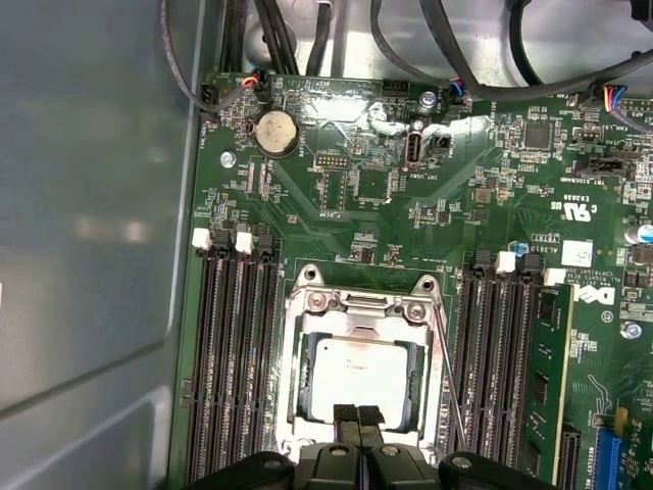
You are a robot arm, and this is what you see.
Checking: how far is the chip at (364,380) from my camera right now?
18.5 cm
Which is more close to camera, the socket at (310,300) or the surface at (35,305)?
The surface at (35,305)
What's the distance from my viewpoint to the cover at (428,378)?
19.0 cm
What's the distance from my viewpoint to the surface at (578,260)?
18.5 cm
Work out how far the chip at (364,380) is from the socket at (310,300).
4.4 cm
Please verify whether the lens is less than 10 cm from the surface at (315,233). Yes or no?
No
